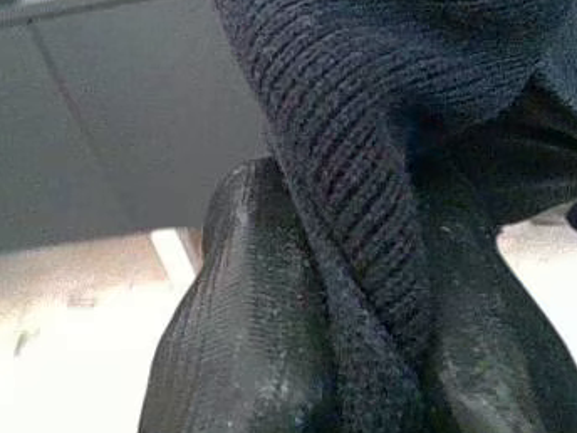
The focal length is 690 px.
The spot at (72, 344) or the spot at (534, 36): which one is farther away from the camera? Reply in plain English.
It would be the spot at (72, 344).
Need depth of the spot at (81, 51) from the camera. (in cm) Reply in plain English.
Roughly 63.7 centimeters.
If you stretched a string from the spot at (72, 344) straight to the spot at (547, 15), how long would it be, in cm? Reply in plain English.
Close to 103.2 centimeters.
